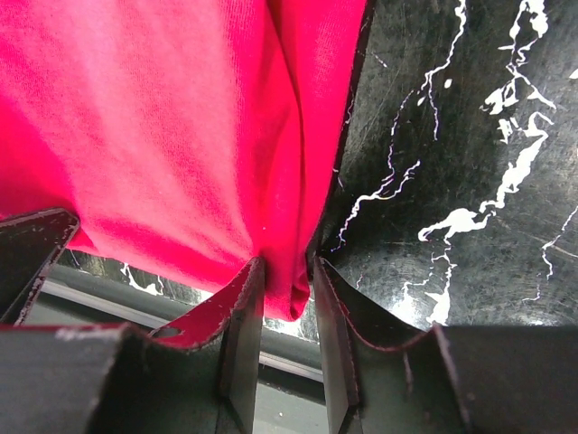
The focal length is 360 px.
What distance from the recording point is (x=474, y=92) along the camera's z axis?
10.4 centimetres

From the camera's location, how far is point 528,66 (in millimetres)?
97

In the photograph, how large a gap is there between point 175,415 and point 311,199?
0.091 meters

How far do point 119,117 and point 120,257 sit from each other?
2.80 inches

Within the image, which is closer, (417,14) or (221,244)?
(417,14)

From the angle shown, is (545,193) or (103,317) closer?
(545,193)

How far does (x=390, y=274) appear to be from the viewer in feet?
0.466

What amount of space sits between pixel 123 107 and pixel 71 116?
0.097ft

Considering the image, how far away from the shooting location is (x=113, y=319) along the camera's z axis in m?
0.235

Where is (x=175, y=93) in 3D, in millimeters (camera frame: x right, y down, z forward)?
(-41, -45, 125)

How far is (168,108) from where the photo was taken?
0.422ft

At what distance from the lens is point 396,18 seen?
10.3 centimetres

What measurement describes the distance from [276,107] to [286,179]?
0.081ft

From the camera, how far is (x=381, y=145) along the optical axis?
0.121 m

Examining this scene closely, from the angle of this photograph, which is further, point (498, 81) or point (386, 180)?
point (386, 180)

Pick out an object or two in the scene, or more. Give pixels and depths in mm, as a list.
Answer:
- red cloth (181, 136): 132 mm

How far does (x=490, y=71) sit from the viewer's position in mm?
101

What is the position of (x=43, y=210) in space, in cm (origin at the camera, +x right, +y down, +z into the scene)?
(-11.6, -0.5, 16.3)
